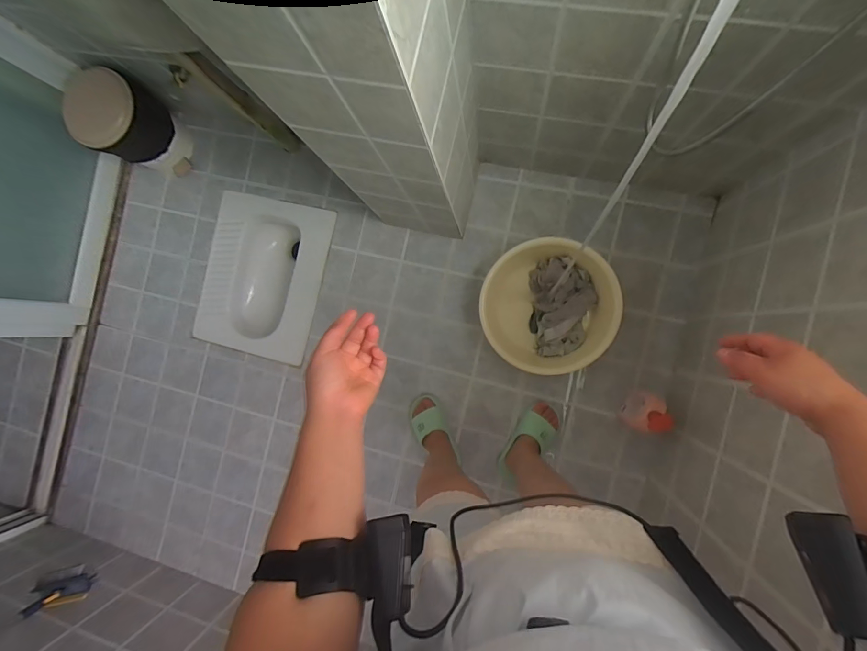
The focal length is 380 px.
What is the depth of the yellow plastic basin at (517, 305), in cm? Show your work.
Endpoints: (478, 305), (624, 305)
True size ~ 40.1 cm
Size in the image = 624 - 478 = 146 px
Distance from the camera = focal length * true size / size in the image = 380 * 40.1 / 146 = 104.4 cm
